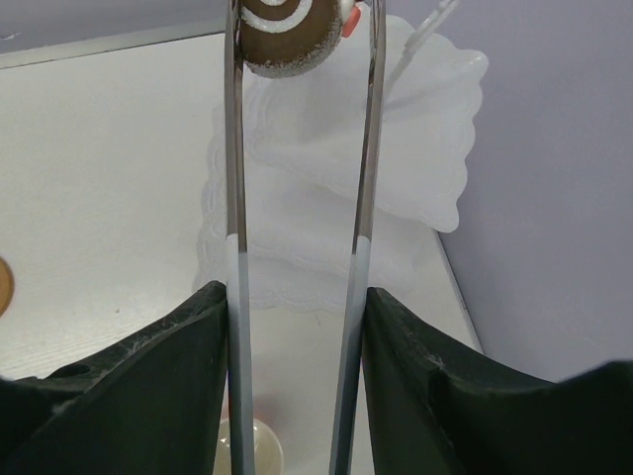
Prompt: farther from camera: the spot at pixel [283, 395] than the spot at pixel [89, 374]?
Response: Yes

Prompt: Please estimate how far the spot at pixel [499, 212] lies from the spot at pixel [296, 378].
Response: 31.2 cm

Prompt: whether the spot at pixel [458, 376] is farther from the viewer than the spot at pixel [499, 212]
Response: No

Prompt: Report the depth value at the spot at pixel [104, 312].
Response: 46.3 cm

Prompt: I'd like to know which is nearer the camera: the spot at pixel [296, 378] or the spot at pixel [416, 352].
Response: The spot at pixel [416, 352]

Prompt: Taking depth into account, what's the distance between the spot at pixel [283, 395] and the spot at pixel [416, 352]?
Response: 43.7 cm

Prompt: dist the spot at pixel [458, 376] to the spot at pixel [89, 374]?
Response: 5.9 cm

